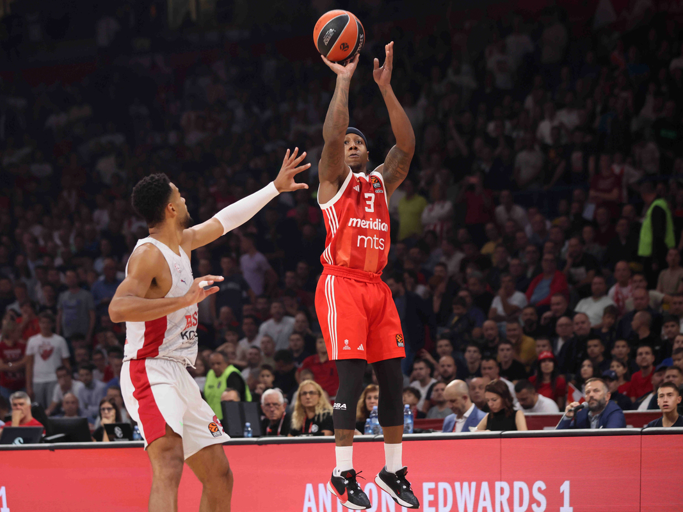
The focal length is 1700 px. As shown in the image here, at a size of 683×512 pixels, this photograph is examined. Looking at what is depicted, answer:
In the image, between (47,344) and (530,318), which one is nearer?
(530,318)

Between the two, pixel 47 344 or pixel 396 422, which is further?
pixel 47 344

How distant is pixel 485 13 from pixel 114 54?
10.2 m

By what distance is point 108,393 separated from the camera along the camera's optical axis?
22417mm

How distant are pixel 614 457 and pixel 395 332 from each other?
2.34 m

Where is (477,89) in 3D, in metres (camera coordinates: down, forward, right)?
(-2.82, 28.77, 2.31)

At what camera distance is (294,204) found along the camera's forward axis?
2926cm

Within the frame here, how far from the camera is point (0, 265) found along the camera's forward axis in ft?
101

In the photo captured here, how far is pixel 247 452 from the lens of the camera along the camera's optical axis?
14096 mm

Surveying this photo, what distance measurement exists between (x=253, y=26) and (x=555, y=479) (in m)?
24.2

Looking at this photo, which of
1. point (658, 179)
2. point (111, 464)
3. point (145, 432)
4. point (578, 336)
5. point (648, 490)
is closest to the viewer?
point (145, 432)

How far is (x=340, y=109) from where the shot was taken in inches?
406

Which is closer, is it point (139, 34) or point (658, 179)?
point (658, 179)

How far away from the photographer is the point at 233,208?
11401mm

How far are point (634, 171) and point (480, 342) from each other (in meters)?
4.58

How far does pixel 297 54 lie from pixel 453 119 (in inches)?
273

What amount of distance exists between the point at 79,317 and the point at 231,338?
422cm

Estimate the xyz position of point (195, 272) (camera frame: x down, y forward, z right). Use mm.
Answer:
(276, 28733, -2469)

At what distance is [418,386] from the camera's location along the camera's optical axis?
20.4 m

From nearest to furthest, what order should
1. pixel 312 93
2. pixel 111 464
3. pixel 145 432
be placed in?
pixel 145 432 < pixel 111 464 < pixel 312 93

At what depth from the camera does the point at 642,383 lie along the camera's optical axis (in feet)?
59.6

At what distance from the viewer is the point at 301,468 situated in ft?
45.2

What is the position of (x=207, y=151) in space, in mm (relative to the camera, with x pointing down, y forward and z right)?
(-2034, 33014, -2600)
